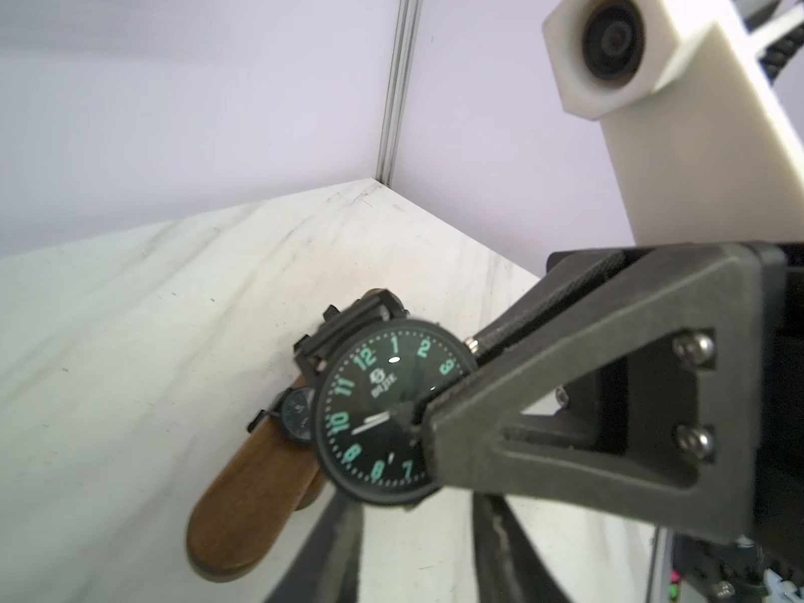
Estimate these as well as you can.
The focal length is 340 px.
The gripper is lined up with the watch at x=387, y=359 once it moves 1 cm to the left and 4 cm up.
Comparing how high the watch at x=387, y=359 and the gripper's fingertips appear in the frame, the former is higher.
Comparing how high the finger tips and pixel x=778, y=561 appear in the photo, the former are higher.
